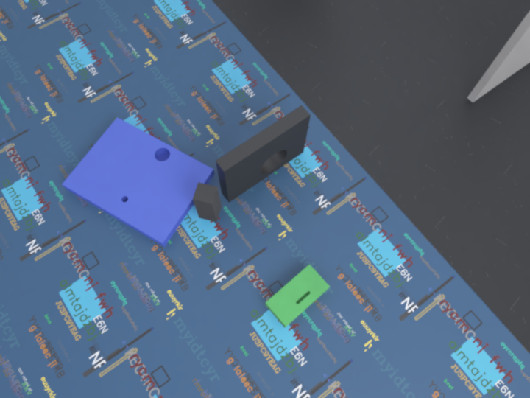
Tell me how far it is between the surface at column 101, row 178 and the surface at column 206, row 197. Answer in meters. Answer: 0.186
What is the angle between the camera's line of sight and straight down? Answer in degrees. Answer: 23
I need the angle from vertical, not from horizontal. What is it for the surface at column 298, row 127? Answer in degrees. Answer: 1
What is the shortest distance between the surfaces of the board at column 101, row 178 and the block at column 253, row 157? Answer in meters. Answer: 0.026
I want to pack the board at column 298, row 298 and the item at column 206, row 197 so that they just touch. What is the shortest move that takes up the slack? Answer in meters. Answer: 0.140
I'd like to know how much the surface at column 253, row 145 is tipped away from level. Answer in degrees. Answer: 0
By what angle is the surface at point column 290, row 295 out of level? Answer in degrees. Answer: 0
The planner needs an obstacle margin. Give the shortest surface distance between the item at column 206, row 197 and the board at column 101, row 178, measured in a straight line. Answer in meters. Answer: 0.012
